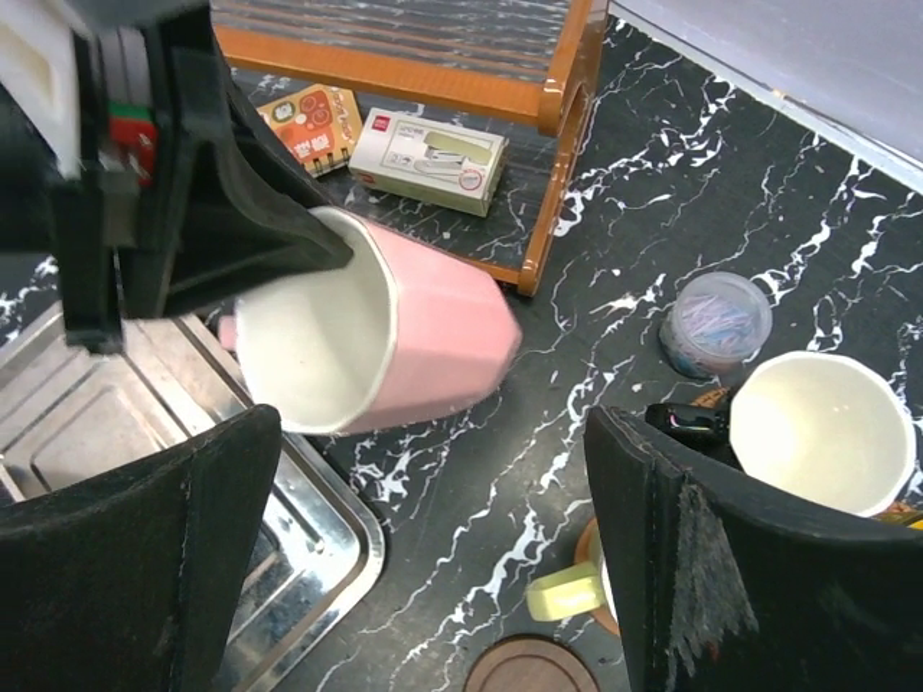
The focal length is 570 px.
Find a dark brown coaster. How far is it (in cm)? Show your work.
Location: (524, 663)
Edge pixels: (475, 664), (581, 664)
Apparent size = 581 - 475 = 106 px
Actual size ≈ 6.8 cm
Depth = focal length × actual size / apparent size = 570 × 6.8 / 106 = 36.6 cm
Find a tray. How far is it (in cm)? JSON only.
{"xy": [81, 417], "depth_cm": 44.7}
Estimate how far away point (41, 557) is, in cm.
6.1
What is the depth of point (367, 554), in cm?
38.7
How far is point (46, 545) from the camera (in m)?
0.06
